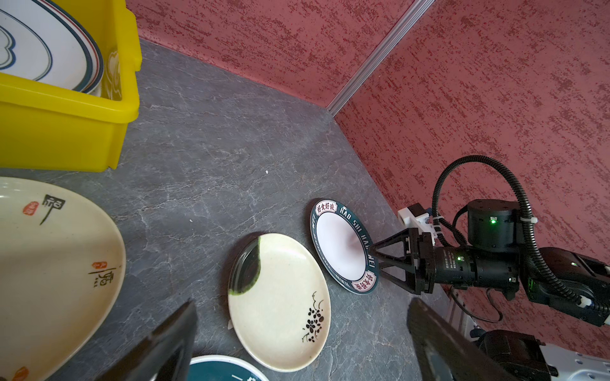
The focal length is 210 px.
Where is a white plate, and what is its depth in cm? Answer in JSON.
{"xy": [62, 248], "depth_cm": 18.0}
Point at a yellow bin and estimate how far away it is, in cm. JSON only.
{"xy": [62, 127], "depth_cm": 17.3}
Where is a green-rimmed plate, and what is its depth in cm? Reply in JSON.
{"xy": [340, 234], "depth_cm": 43.7}
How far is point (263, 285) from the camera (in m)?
0.274
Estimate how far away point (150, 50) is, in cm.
38.3
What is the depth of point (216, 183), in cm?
32.0
